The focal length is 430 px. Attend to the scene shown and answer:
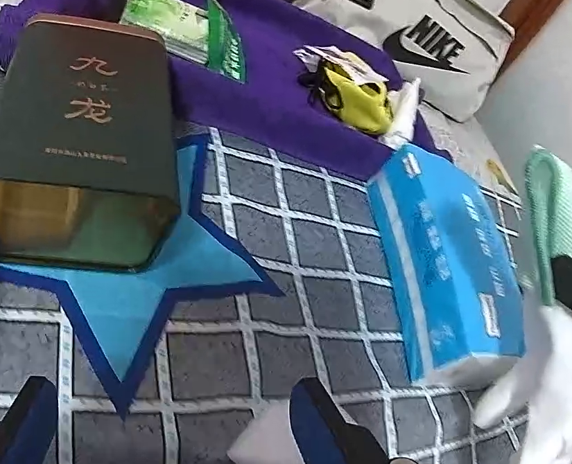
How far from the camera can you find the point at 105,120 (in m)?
0.155

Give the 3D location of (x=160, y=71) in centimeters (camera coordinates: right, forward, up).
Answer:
(-5.7, 19.3, 8.0)

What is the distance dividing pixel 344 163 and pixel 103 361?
0.220 meters

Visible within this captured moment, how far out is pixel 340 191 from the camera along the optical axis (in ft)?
1.020

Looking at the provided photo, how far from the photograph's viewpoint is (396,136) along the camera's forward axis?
355mm

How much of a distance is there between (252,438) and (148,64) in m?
0.180

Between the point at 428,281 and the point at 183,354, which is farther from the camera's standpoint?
the point at 428,281

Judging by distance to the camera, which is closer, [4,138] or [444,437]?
[4,138]

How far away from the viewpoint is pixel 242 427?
175mm

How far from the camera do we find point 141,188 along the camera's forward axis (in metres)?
0.147

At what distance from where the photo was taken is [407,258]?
0.911 feet

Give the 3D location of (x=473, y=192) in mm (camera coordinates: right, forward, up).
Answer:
(145, 304, 32)

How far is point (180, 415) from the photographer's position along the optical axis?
16.4 centimetres

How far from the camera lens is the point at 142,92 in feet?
0.576

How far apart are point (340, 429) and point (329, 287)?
16.5cm

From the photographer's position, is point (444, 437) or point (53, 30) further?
point (444, 437)

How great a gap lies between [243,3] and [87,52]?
0.271 m
